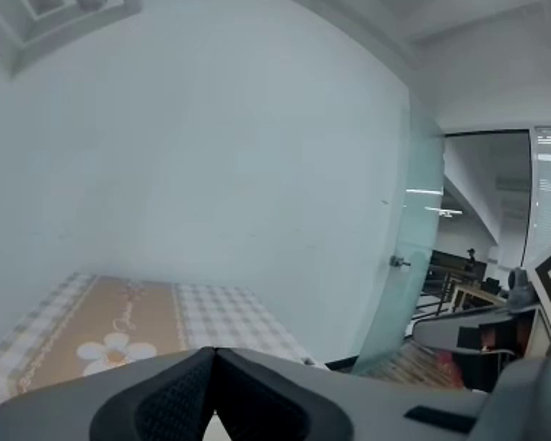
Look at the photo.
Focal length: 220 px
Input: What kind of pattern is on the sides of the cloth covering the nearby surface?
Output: A checked pattern
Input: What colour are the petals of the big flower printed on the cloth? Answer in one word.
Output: White
Input: The spot at (319, 170): less than 0.8 metres from camera?
Output: Nope
Input: By how much does the camera's distance to the spot at (300, 148) exceed its distance to the spot at (172, 72) in metres?
Output: 0.38
Input: What's the depth to the spot at (358, 201) in metres?
Output: 1.49
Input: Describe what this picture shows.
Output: A wide-angle indoor view shows a table with a checked, flower-decorated cloth against a plain wall, a dark gripper at the bottom edge, and an open glass door leading to another room on the right.
Input: What's the camera depth reading for the table at (111, 328) in metres?
Output: 0.40
